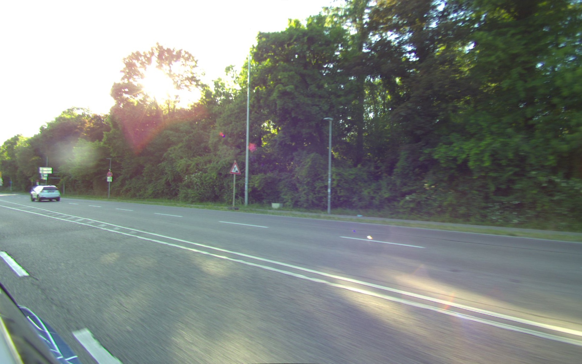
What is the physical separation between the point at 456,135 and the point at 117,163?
43.3m

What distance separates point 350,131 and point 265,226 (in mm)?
19641

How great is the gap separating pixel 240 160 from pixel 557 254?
21767 millimetres

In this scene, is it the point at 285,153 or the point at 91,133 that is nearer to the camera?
the point at 285,153

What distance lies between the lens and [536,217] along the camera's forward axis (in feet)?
38.4

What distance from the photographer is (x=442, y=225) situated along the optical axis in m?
12.3

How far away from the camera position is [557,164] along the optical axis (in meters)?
11.4

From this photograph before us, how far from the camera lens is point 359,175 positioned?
18.1m

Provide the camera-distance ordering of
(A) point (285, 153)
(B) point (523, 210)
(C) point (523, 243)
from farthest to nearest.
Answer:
(A) point (285, 153) → (B) point (523, 210) → (C) point (523, 243)

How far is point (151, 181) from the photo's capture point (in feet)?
118

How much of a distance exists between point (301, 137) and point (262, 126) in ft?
35.0

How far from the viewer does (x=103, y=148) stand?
42121 mm

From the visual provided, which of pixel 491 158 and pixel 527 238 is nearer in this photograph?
pixel 527 238

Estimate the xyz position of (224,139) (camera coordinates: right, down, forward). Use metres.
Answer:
(-5.79, -3.72, 28.11)

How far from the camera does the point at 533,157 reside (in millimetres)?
11948

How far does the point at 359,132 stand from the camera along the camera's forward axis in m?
27.8

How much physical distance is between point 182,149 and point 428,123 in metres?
24.6

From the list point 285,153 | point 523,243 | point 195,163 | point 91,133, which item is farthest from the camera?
point 91,133

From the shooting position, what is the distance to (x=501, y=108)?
15081 millimetres

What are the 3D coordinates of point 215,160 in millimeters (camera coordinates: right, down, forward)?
(-6700, -1855, 28637)

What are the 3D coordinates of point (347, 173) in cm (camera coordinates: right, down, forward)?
(370, -46, 1822)

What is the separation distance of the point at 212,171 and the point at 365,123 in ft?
52.5

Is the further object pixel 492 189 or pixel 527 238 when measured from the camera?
pixel 492 189
